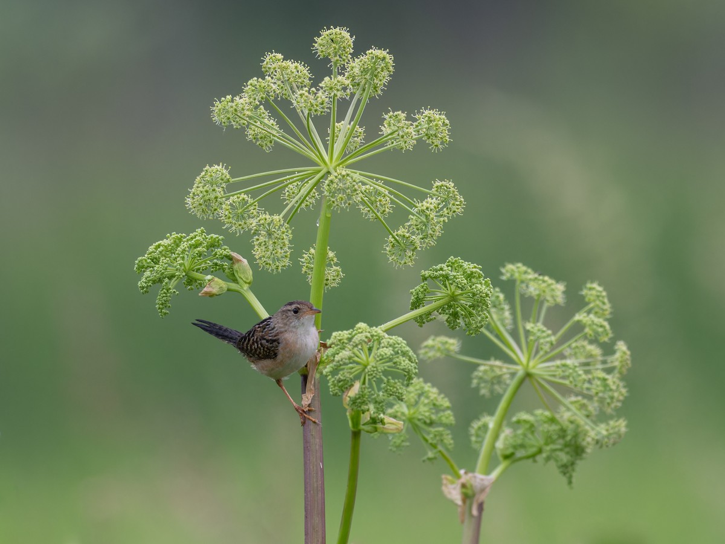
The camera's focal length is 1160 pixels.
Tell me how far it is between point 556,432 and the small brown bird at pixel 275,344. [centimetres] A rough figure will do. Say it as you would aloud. Twenty-four centimetres.
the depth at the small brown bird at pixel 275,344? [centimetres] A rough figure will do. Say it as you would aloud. Eighty-seven centimetres.
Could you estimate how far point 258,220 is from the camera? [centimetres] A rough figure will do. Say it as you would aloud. Eighty-five centimetres.
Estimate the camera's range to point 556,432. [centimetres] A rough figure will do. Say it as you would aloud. Ninety-two centimetres.
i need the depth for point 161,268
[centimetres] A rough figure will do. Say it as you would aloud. Eighty-four centimetres.
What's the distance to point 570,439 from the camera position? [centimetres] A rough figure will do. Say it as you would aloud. Ninety-one centimetres.
